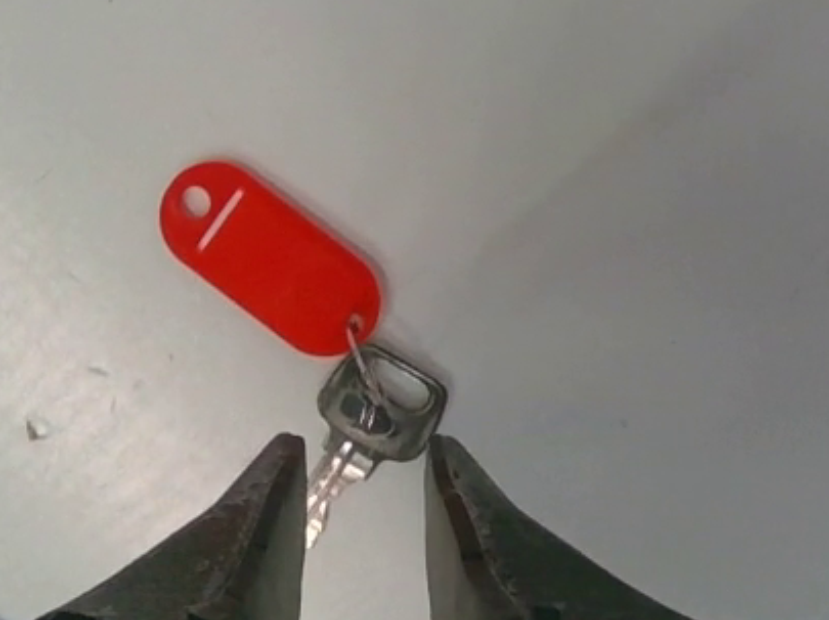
Q: is the red key at (236, 230) over 1 cm wide
(Y/N)
A: Y
Q: How long is the red key at (236, 230) at its longest point?
A: 4.9 cm
Q: Estimate the distance between the camera and the red key at (236, 230).
A: 17.4 cm
